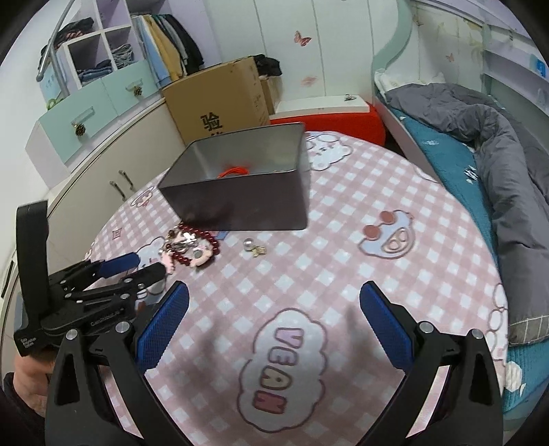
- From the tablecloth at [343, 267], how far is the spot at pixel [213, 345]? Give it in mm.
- 124mm
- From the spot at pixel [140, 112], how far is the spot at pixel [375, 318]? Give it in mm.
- 1215mm
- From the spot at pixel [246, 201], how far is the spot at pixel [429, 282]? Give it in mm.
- 174mm
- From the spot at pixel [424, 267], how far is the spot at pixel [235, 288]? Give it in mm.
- 167mm
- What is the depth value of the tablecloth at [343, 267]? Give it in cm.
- 16.7cm
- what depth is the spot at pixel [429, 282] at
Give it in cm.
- 13.6cm
